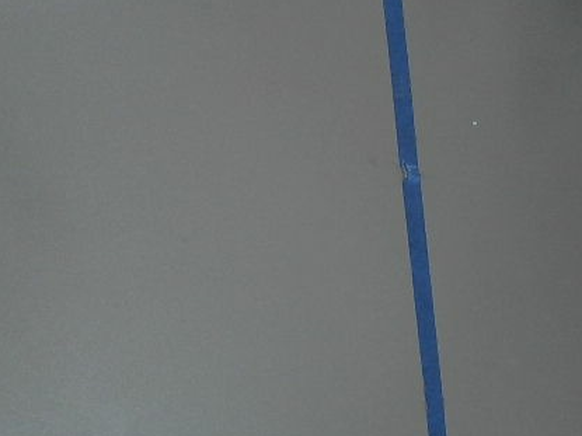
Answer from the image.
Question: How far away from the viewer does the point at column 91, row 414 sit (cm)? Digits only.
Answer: 38

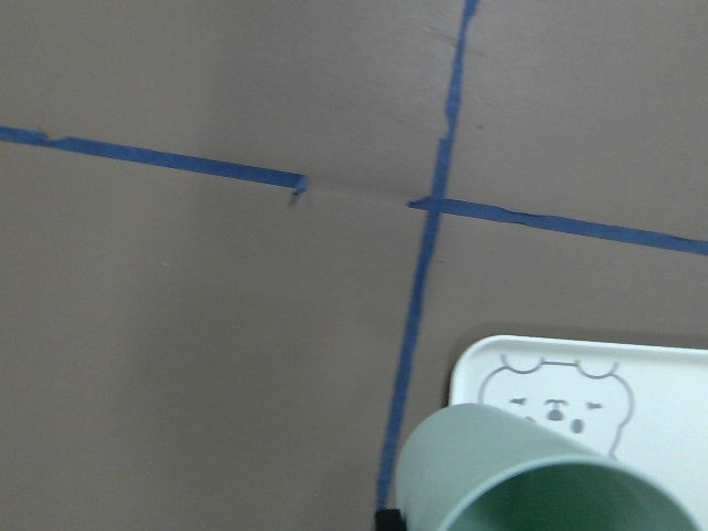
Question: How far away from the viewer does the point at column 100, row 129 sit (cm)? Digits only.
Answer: 35

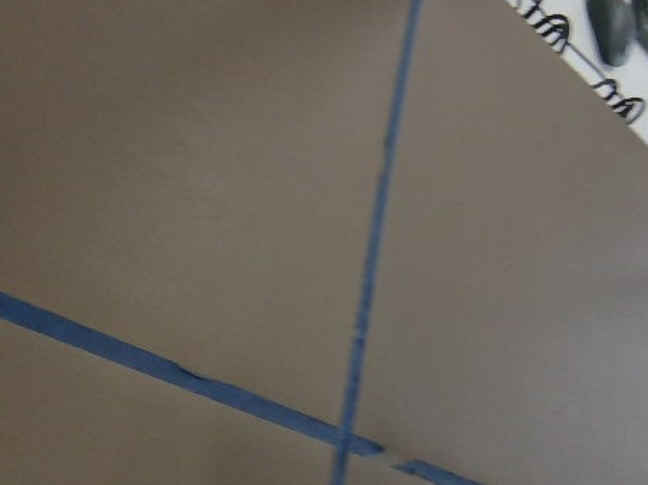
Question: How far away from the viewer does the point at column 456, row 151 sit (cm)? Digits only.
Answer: 42

